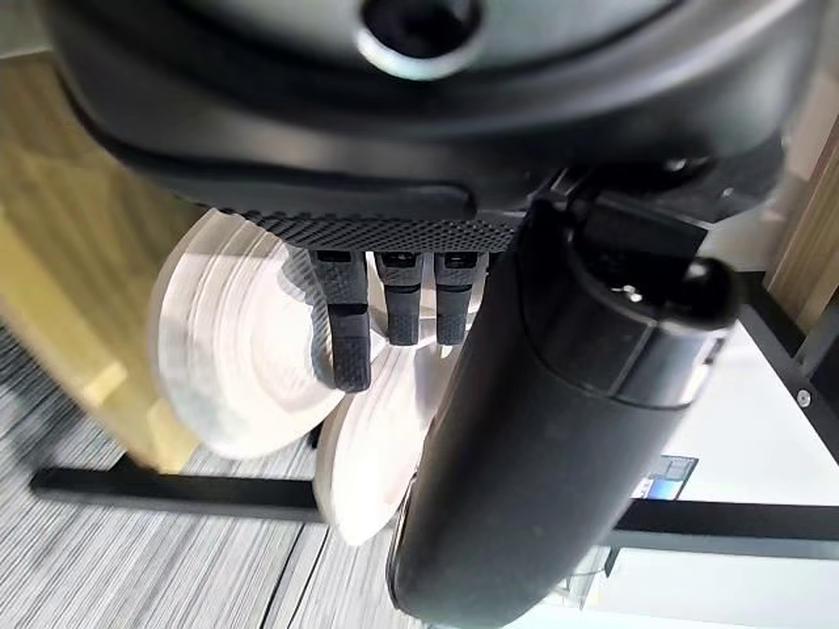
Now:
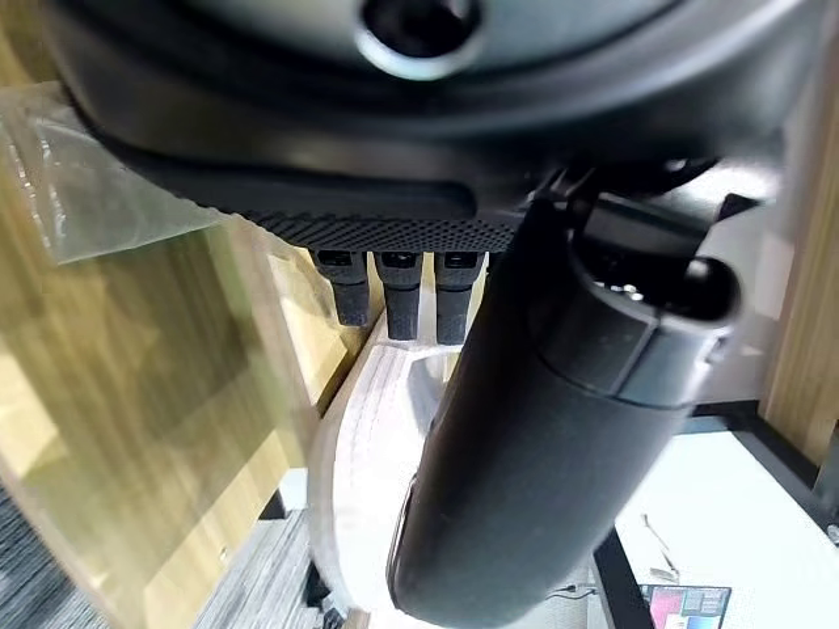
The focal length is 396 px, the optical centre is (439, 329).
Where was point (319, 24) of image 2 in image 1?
on the gripper
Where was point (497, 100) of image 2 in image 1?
on the gripper
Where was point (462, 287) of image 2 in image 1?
on the gripper
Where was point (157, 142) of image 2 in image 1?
on the gripper
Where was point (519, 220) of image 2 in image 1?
on the gripper
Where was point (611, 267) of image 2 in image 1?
on the gripper
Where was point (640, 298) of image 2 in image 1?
on the gripper
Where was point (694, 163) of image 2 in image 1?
on the gripper
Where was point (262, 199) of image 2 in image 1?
on the gripper
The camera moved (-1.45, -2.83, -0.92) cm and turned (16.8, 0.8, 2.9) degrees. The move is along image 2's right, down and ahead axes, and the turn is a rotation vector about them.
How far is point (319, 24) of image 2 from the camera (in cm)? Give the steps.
Match in image 1: it moves with the camera, so can't triangulate
Estimated depth ≈ 4.0 cm
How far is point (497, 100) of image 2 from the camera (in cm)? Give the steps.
Match in image 1: it moves with the camera, so can't triangulate
Estimated depth ≈ 4.5 cm
